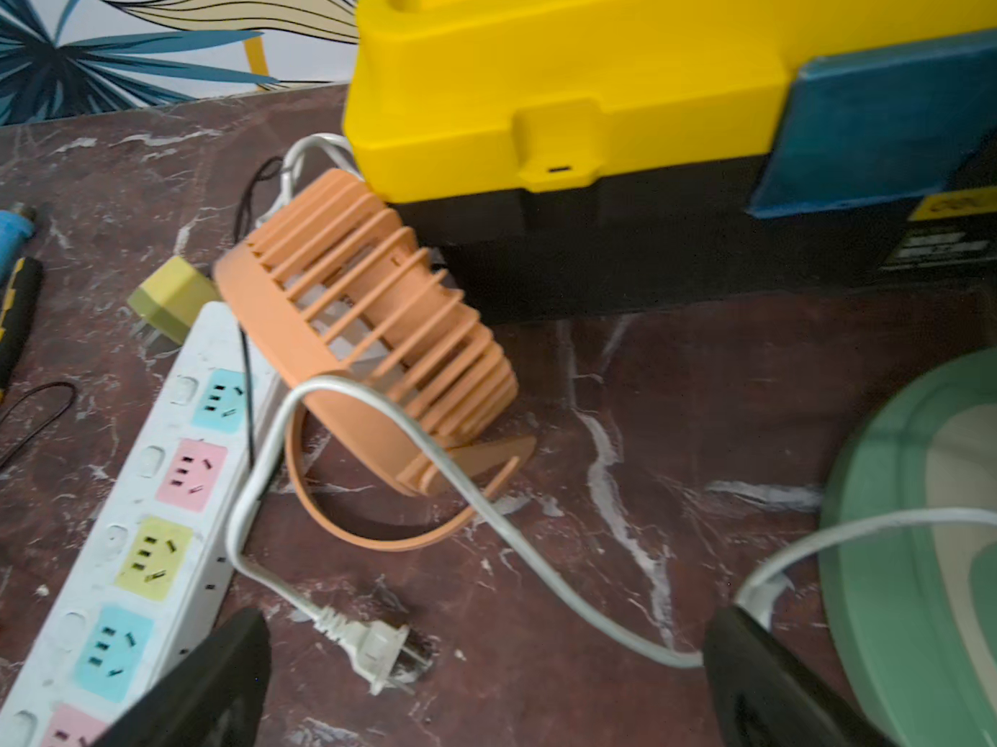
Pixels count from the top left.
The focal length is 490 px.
Compute the lateral displacement of the orange desk fan at pixel (340, 301) from the center of the fingertips. Roughly is fine. Tell me briefly.

53 mm left, roughly.

Am I supposed to move up or down in my camera frame to point at the orange desk fan at pixel (340, 301)? Tell me briefly.

I'd say up.

What's the distance from my viewpoint to the orange desk fan at pixel (340, 301)? Roughly is fine. Tell me briefly.

174 mm or so.

